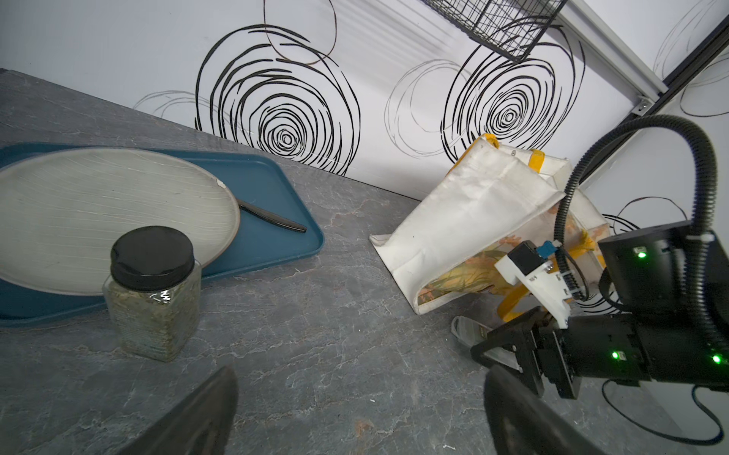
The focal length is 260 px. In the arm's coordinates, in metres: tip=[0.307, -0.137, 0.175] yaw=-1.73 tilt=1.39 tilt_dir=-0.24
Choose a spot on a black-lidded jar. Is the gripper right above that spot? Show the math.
Black-lidded jar: at (154, 291)
Where the gripper would land: below the image
Gap right in the image ≈ -0.105 m
Gap up in the image ≈ 0.058 m
Image right, in the arm's axes = (cos(yaw), sin(yaw)) = (cos(-1.73), sin(-1.73)) = (-0.159, -0.987)
Image up, in the arm's axes = (-sin(yaw), cos(yaw)) = (0.987, -0.159)
Move = gap right × image right + gap up × image up = -0.105 × (-0.159, -0.987) + 0.058 × (0.987, -0.159) = (0.074, 0.094) m
Goal = tip + move = (0.307, -0.137) + (0.074, 0.094) = (0.381, -0.043) m
Length of the move = √(0.074² + 0.094²) = 0.120 m
Lined up (within 0.02 m)? 0.120 ≥ 0.02, so no
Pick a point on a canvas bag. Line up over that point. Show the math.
Canvas bag: at (466, 220)
Where the gripper would land: below the image
Gap right in the image ≈ 0.165 m
Gap up in the image ≈ 0.224 m
Image right, in the arm's axes = (cos(yaw), sin(yaw)) = (cos(-1.73), sin(-1.73)) = (-0.159, -0.987)
Image up, in the arm's axes = (-sin(yaw), cos(yaw)) = (0.987, -0.159)
Move = gap right × image right + gap up × image up = 0.165 × (-0.159, -0.987) + 0.224 × (0.987, -0.159) = (0.195, -0.198) m
Goal = tip + move = (0.307, -0.137) + (0.195, -0.198) = (0.502, -0.335) m
Length of the move = √(0.195² + (-0.198)²) = 0.278 m
Lined up to begin with (within 0.02 m)? 0.278 ≥ 0.02, so no
